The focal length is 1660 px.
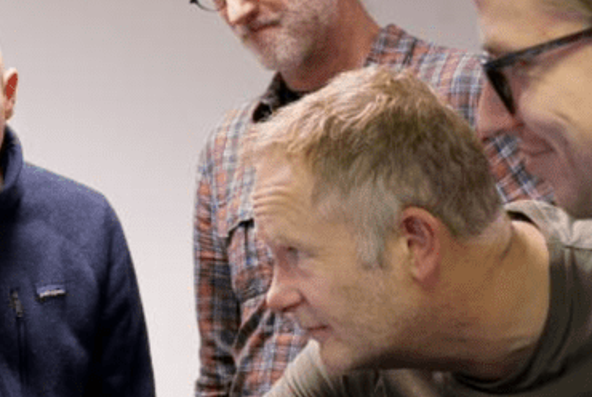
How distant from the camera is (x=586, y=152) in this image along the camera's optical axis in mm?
1092

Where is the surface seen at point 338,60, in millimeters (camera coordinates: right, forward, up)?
(60, 2370, 196)

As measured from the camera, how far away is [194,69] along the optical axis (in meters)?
3.36

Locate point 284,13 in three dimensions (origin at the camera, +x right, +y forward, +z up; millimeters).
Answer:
(-17, 2317, 256)

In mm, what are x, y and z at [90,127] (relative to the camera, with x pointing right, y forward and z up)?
(-411, 3307, 143)

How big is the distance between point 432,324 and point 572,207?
0.57 m

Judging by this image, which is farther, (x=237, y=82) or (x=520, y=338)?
(x=237, y=82)

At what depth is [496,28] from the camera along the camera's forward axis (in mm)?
1119

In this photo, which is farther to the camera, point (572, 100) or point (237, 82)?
point (237, 82)

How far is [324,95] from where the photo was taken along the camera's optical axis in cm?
175

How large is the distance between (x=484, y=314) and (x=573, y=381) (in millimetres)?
109

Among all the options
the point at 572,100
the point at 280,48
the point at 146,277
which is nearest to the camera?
the point at 572,100

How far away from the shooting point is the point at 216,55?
3374 mm

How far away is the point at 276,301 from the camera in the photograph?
1.73 meters

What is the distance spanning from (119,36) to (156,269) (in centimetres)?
47

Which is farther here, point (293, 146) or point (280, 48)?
point (280, 48)

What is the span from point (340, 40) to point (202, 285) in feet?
1.33

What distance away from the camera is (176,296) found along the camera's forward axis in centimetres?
332

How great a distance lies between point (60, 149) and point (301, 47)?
1.08 meters

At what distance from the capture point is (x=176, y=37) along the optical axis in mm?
3349

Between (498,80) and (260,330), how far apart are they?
119cm

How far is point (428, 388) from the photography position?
1.76 m

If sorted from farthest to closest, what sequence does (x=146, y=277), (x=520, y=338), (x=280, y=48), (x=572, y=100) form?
(x=146, y=277)
(x=280, y=48)
(x=520, y=338)
(x=572, y=100)
